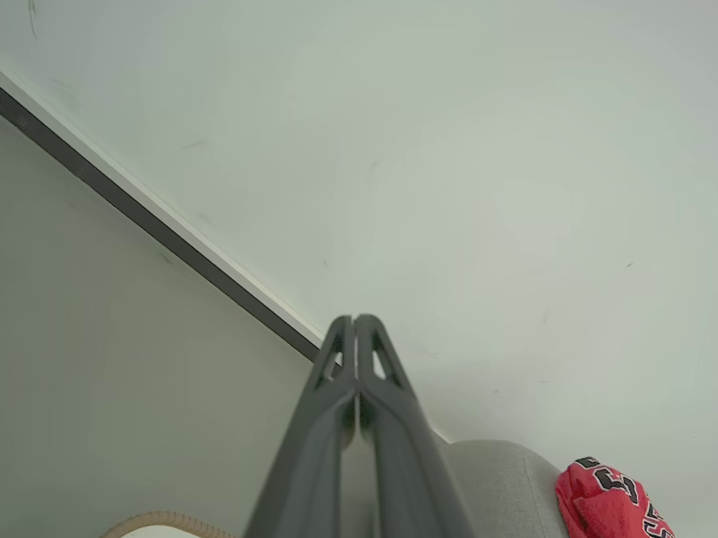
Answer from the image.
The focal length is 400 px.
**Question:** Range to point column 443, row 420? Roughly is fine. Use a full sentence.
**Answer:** In this image, the depth of point column 443, row 420 is roughly 0.92 metres.

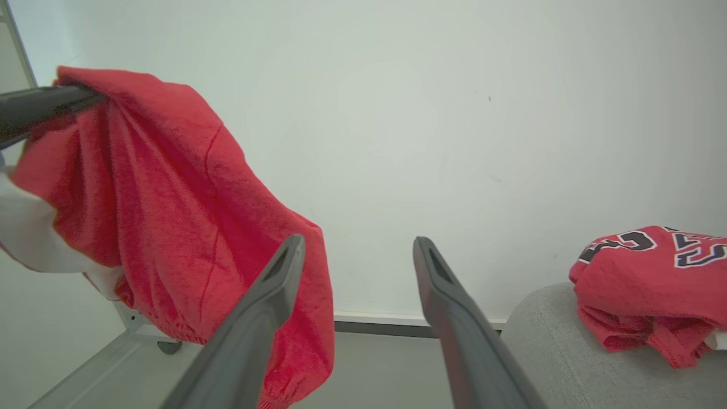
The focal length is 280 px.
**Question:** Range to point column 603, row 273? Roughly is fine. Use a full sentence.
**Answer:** In this image, the depth of point column 603, row 273 is roughly 0.27 metres.

